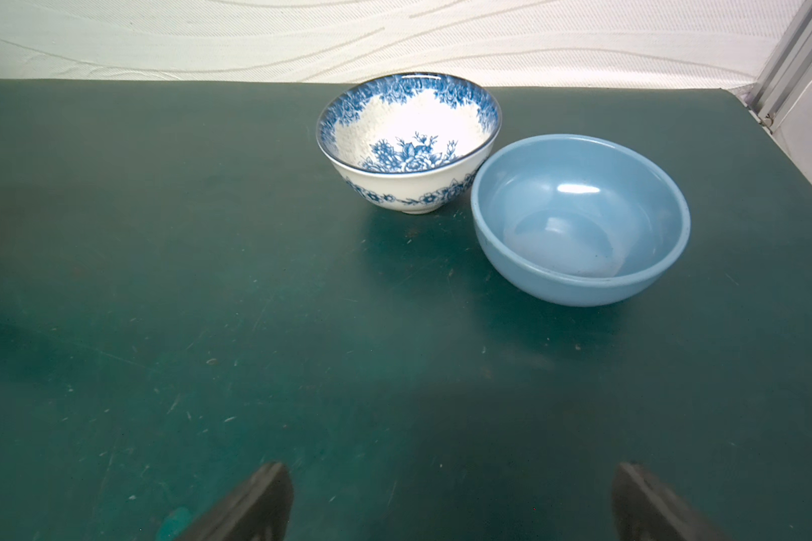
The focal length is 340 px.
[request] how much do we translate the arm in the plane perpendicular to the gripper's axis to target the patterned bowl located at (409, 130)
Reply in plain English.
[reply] 3.0 centimetres to the left and 7.3 centimetres up to line up with the patterned bowl located at (409, 130).
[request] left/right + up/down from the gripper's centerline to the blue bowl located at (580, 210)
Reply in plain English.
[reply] 9.5 centimetres to the right and 2.7 centimetres up, then it's aligned.
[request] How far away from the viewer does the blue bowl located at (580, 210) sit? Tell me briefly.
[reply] Maybe 24.2 centimetres.
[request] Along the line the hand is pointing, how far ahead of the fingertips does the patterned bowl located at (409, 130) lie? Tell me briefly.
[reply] I'd say 23.4 centimetres.
